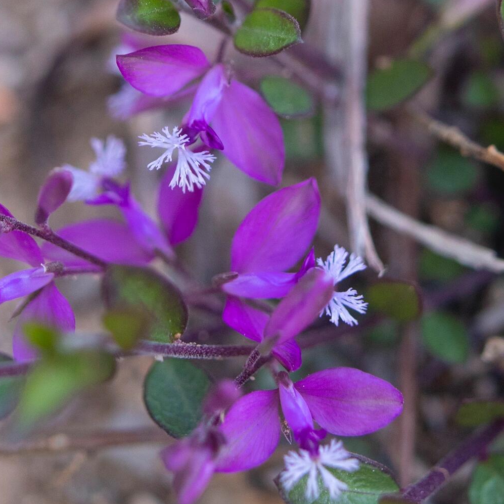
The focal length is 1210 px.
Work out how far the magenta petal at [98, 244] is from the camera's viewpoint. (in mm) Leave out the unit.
95
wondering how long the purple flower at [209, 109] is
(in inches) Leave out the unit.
0.6
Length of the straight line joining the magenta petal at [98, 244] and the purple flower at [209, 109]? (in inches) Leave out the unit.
0.6
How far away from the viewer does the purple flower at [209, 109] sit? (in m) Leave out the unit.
0.089
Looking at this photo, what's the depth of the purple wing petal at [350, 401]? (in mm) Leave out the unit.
85
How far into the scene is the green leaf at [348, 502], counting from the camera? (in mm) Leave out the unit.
85
